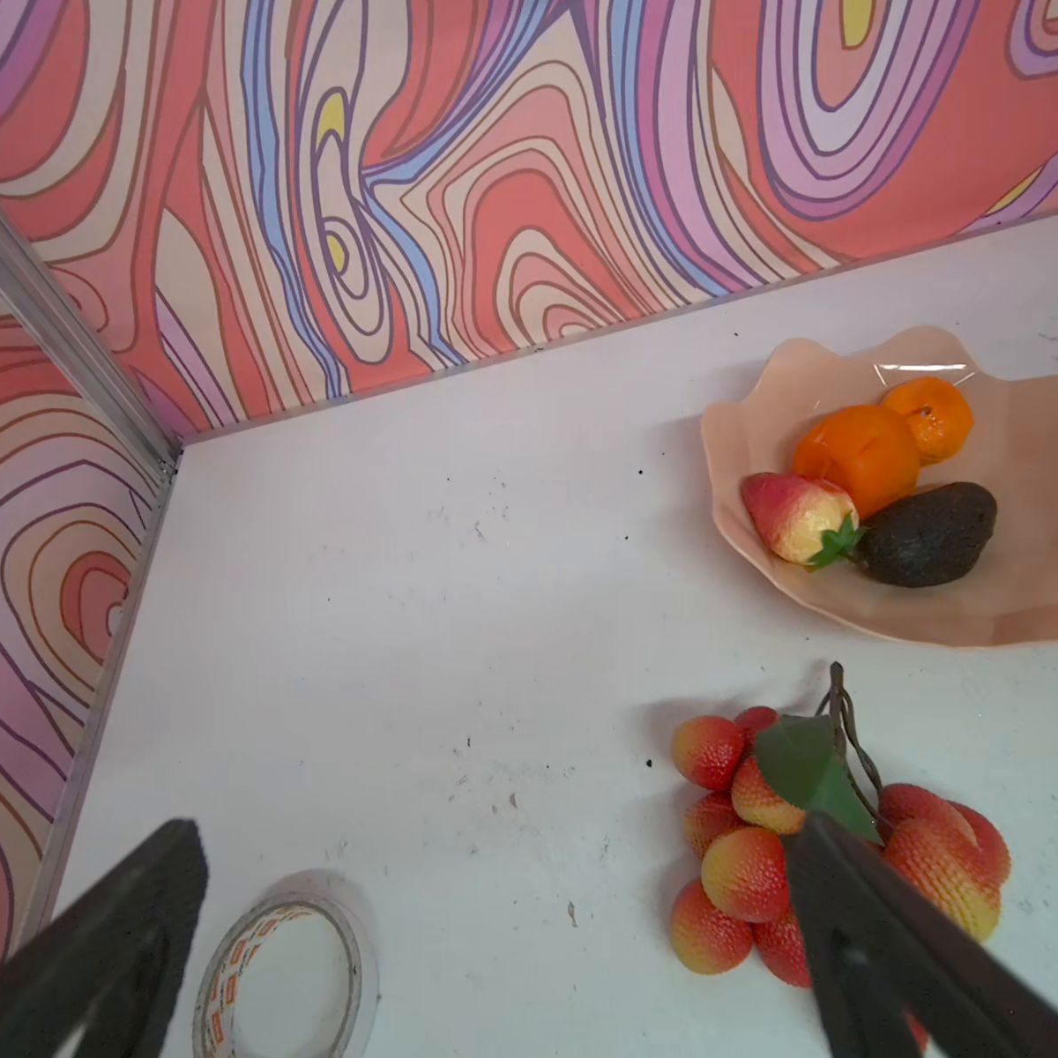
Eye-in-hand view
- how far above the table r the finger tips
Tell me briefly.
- The drop is 10.8 in.
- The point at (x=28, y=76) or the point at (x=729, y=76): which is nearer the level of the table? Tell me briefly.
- The point at (x=729, y=76) is lower.
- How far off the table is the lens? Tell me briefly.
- The camera is at 14.8 in.
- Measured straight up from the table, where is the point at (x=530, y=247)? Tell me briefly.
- Its height is 3.2 in.
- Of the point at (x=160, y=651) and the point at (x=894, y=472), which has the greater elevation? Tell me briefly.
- The point at (x=894, y=472) is higher.
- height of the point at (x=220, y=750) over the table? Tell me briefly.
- It's 0.0 in up.
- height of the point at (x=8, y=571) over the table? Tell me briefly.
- Its height is 2.8 in.
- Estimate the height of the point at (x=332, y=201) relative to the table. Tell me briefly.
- It's 6.6 in up.
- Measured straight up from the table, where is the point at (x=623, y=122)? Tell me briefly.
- Its height is 6.4 in.
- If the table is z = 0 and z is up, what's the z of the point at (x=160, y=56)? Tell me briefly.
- Its height is 11.5 in.
